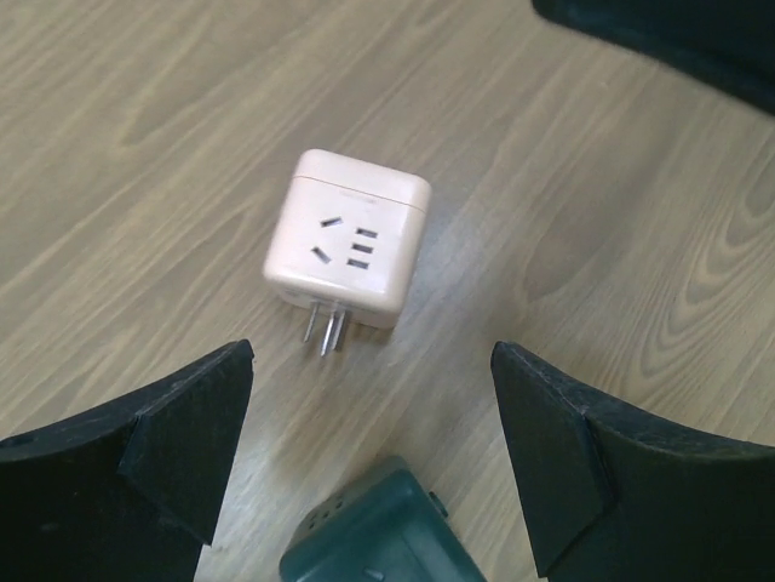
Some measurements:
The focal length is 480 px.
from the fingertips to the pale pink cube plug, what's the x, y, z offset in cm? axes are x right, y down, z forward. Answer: [-0.9, -3.8, 3.2]
